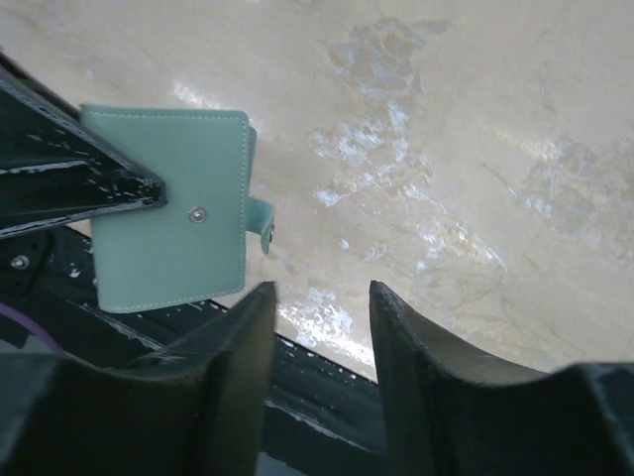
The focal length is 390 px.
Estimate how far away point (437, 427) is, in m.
0.063
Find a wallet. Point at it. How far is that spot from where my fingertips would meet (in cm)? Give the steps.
Where the fingertips would meet: at (321, 291), depth ~ 14.9 cm
Wallet: at (176, 253), depth ~ 20.3 cm
Ahead = object depth - fingertip depth = 20.3 - 14.9 = 5.4 cm
Right of the fingertips ~ -7.6 cm
Down from the fingertips ~ -1.3 cm
Total distance = sqrt(ahead**2 + right**2 + down**2) = sqrt(5.4**2 + (-7.6)**2 + (-1.3)**2) = 9.4 cm
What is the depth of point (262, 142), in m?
0.371
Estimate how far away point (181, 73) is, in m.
0.368
